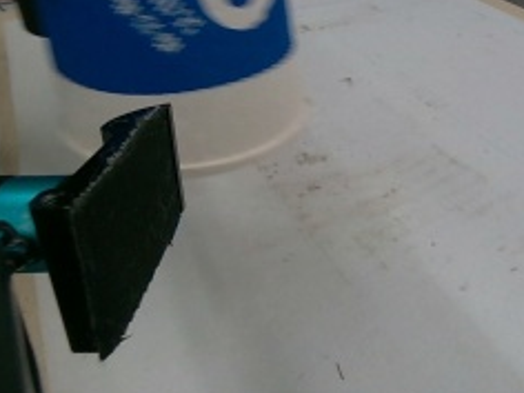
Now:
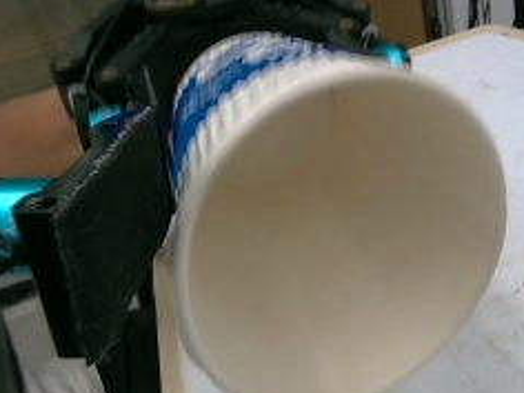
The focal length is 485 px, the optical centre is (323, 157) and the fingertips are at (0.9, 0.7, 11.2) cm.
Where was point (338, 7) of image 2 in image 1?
out of view
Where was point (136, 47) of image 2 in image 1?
out of view
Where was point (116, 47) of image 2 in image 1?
out of view
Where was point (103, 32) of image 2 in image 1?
out of view
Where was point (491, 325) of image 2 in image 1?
[360, 223]
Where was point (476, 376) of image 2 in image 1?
[342, 268]
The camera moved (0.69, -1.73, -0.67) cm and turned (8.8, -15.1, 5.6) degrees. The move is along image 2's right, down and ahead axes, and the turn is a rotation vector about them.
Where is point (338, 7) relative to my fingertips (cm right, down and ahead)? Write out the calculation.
In image 1: out of view, so can't triangulate
Depth by eye: about 19.7 cm
Right of the camera = (x - centre x) * depth / focal length = (338 - 323) * 19.7 / 485 = 0.6 cm
Down from the camera = (y - centre y) * depth / focal length = (7 - 157) * 19.7 / 485 = -6.1 cm
Offset = (right, down, depth) - fingertips = (0.6, -6.1, 19.7) - (0.9, 0.7, 11.2) = (-0.3, -6.8, 8.5) cm
Would the fingertips close on that exact spot? no
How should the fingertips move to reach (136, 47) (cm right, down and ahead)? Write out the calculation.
In image 1: out of view, so can't triangulate
Depth by eye: about 17.2 cm
Right of the camera = (x - centre x) * depth / focal length = (136 - 323) * 17.2 / 485 = -6.6 cm
Down from the camera = (y - centre y) * depth / focal length = (47 - 157) * 17.2 / 485 = -3.9 cm
Offset = (right, down, depth) - fingertips = (-6.6, -3.9, 17.2) - (0.9, 0.7, 11.2) = (-7.5, -4.6, 6.0) cm
Would the fingertips close on that exact spot? no
